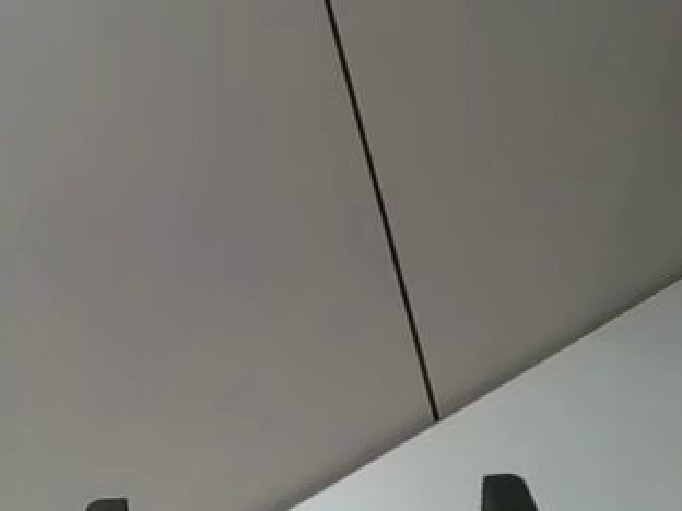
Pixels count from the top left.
For this image, determine the depth of point (160, 429). Give it in inches. Leave out the unit. -> 20.4
Camera distance of point (381, 68) in inches? Leave out the unit. -> 21.8
Give the 3D distance separating point (160, 429) and point (486, 60). Give it in inches. Leave out the unit. -> 12.8
Compute the depth of point (418, 105) in camera coordinates. Give it in inches. Leave out the unit. -> 22.6
How far is point (624, 322) from where the picture was taken in inches? Leave out the unit. -> 26.7
